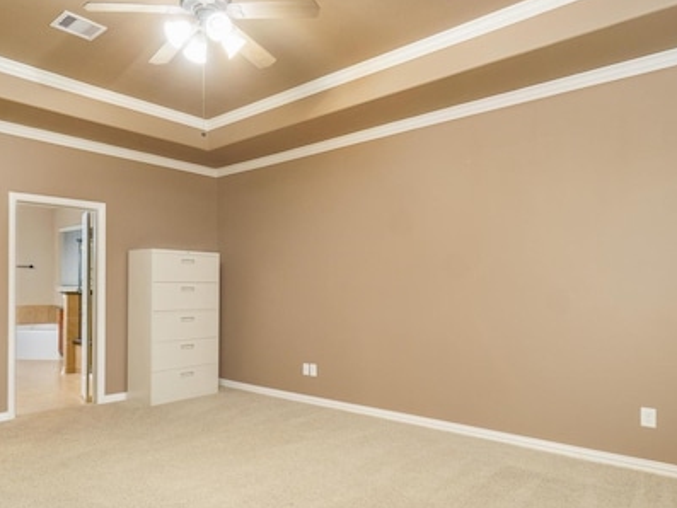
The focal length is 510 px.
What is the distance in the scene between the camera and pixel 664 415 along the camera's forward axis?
129 inches

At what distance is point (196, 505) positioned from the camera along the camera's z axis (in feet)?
8.30

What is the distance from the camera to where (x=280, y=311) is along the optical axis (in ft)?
17.2

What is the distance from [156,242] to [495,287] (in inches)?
132

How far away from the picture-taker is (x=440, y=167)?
424cm

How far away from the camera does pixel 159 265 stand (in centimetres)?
471

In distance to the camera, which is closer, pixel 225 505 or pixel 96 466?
pixel 225 505

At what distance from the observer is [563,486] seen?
9.86 feet

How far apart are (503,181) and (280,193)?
2.27 m

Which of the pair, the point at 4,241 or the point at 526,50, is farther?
the point at 4,241

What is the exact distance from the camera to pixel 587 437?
351 cm

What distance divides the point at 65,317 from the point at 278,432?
398 cm

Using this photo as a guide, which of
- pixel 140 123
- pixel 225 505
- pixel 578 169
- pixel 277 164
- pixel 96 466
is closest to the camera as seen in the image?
pixel 225 505

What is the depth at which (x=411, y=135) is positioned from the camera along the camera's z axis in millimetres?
4397

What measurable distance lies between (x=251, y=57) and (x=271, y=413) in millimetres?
2964

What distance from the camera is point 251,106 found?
4.67 meters

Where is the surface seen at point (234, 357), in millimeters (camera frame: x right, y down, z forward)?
(-1166, 1148, 5563)

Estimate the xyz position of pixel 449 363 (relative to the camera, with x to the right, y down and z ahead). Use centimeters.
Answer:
(85, 87, 411)

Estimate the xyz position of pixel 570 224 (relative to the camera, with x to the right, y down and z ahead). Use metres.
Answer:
(1.53, -0.19, 3.65)

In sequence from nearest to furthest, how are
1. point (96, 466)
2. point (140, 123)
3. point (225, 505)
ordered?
point (225, 505) → point (96, 466) → point (140, 123)

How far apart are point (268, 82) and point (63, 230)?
6.43 meters

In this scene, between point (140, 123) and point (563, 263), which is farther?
point (140, 123)

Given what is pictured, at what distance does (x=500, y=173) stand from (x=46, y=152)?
12.5ft
